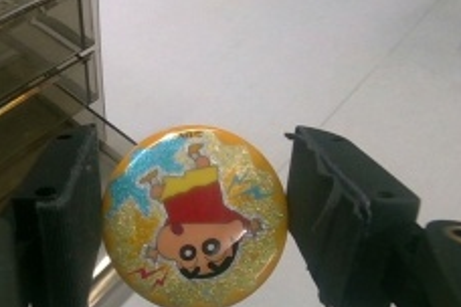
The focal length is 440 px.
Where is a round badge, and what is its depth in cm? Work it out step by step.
Position in the image: (193, 196)
Edge pixels: (104, 219), (286, 219)
Apparent size = 286 - 104 = 182 px
Actual size ≈ 4.0 cm
Depth = focal length * actual size / apparent size = 440 * 4.0 / 182 = 9.7 cm
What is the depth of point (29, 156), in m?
0.21
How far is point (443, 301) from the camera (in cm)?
6.4
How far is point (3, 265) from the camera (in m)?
0.07
